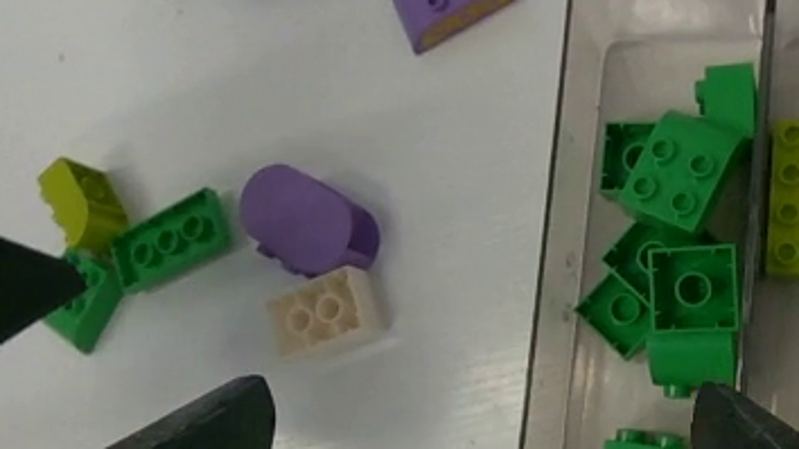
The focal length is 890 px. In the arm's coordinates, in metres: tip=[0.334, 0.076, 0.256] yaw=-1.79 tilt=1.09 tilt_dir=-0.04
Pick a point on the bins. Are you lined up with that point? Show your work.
Bins: at (547, 321)
Where the gripper would land if lowered vertically: (688, 434)
Gap right in the image ≈ -0.046 m
Gap up in the image ≈ 0.042 m
Image right, in the arm's axes = (cos(yaw), sin(yaw)) = (cos(-1.79), sin(-1.79)) = (-0.217, -0.976)
Image up, in the arm's axes = (-sin(yaw), cos(yaw)) = (0.976, -0.217)
Move = gap right × image right + gap up × image up = -0.046 × (-0.217, -0.976) + 0.042 × (0.976, -0.217) = (0.051, 0.036) m
New position = tip + move = (0.334, 0.076) + (0.051, 0.036) = (0.385, 0.112) m
Length of the move = √(0.051² + 0.036²) = 0.062 m
Lined up (within 0.02 m)? 0.062 ≥ 0.02, so no
